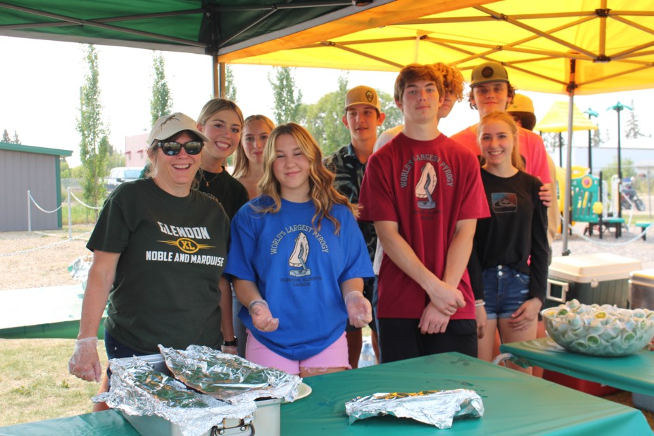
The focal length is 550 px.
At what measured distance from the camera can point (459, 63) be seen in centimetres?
493

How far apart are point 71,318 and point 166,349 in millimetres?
1858

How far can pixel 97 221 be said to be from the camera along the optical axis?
1724 millimetres

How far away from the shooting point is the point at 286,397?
1077mm

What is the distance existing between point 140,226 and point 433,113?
4.14ft

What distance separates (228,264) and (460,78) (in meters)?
1.53

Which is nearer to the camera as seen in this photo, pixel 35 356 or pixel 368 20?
pixel 368 20

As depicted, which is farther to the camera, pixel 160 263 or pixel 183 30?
pixel 183 30

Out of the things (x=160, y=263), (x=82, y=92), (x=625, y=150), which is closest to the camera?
(x=160, y=263)

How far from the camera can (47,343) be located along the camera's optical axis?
5.60 metres

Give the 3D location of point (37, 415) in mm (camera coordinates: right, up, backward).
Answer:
(-1891, -1289, -3627)

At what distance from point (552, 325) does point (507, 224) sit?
606mm

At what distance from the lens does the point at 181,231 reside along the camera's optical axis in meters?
1.73

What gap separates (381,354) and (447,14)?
3.03 meters

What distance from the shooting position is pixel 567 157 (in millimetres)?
5422

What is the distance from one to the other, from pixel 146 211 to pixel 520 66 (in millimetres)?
4390

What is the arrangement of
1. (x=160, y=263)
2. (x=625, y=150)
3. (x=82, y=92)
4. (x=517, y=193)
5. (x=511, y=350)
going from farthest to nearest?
1. (x=625, y=150)
2. (x=82, y=92)
3. (x=517, y=193)
4. (x=511, y=350)
5. (x=160, y=263)

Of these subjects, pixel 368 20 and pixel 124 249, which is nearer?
pixel 124 249

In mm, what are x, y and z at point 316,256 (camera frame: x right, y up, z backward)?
(-36, -132, -1908)

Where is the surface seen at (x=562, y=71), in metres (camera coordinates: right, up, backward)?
(2.21, 1.37, -5.20)

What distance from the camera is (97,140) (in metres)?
11.0

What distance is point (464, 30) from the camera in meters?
4.51

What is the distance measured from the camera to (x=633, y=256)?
10.3 meters
